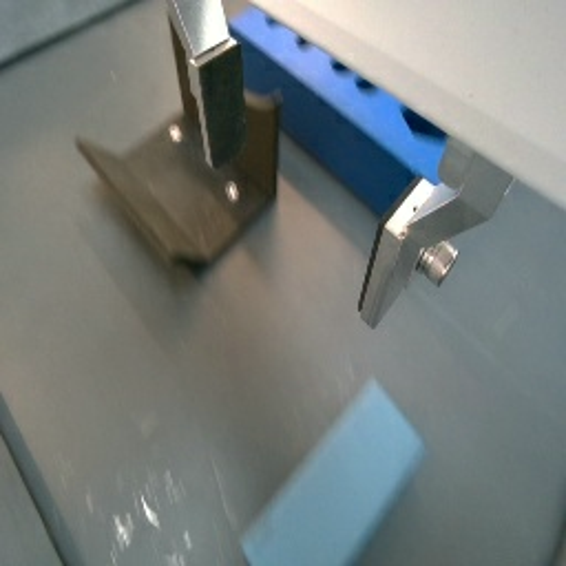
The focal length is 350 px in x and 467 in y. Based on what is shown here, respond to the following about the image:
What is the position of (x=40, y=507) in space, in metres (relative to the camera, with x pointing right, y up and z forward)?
(-0.133, -0.095, 0.193)

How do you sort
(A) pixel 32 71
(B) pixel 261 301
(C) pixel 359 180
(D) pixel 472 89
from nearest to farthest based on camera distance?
(D) pixel 472 89
(B) pixel 261 301
(C) pixel 359 180
(A) pixel 32 71

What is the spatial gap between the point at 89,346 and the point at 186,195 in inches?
4.47

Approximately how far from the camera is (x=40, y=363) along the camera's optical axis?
0.747 ft

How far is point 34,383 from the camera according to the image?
0.728ft

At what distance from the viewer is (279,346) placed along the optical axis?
239mm

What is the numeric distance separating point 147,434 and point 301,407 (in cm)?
9.7

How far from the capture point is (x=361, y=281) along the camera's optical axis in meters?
0.263

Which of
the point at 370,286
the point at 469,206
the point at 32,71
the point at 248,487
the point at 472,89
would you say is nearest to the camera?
the point at 472,89

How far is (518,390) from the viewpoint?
231mm

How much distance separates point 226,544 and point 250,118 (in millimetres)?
212

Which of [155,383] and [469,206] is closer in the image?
[469,206]

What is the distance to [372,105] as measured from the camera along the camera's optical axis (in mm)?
274

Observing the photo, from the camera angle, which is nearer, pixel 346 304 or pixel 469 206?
pixel 469 206

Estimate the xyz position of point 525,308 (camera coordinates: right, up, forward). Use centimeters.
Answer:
(18.8, -1.5, 25.8)

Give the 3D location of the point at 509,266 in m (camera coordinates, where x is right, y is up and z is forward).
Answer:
(0.187, 0.010, 0.275)

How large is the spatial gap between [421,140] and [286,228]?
0.374ft

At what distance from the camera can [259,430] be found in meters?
0.215

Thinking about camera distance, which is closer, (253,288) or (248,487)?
(248,487)

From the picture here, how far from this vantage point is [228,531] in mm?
191

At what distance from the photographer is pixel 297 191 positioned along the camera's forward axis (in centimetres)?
30.0

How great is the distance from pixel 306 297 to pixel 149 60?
0.275m

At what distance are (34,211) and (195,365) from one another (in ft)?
0.578
